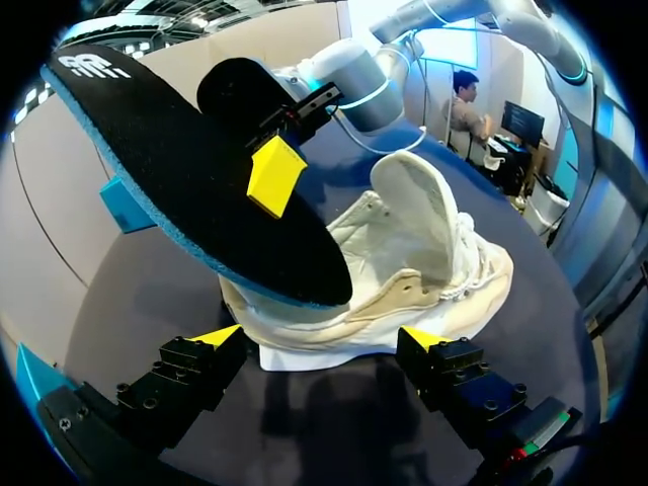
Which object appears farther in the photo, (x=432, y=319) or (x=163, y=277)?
(x=163, y=277)

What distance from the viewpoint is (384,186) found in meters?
0.130

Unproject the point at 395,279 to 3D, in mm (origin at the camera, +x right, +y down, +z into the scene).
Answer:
(38, 16, 104)

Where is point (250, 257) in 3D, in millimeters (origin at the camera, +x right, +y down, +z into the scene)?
(-25, 3, 73)

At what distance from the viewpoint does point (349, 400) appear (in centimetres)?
15.2

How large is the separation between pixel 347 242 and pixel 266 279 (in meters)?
0.106

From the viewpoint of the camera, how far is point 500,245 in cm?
25.2

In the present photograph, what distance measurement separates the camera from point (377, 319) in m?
0.116

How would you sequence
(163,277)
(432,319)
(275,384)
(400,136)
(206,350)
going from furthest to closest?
(400,136) → (163,277) → (275,384) → (432,319) → (206,350)

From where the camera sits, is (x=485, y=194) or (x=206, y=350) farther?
(x=485, y=194)

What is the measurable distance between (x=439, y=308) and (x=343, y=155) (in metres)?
0.458

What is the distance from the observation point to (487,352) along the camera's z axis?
0.509ft

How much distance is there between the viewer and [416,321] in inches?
5.38

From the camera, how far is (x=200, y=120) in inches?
2.95

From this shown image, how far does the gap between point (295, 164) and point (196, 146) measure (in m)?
0.054

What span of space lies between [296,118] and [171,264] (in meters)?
0.296

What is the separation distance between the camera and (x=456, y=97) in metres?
1.214

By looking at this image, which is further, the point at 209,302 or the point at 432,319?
the point at 209,302

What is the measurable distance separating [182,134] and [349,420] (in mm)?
220

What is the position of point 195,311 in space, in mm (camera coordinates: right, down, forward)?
(-157, 79, 226)

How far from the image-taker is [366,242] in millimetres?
170

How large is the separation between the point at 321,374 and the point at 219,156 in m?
0.186

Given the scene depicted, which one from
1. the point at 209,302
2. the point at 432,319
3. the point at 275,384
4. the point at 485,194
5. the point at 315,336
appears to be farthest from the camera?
the point at 485,194
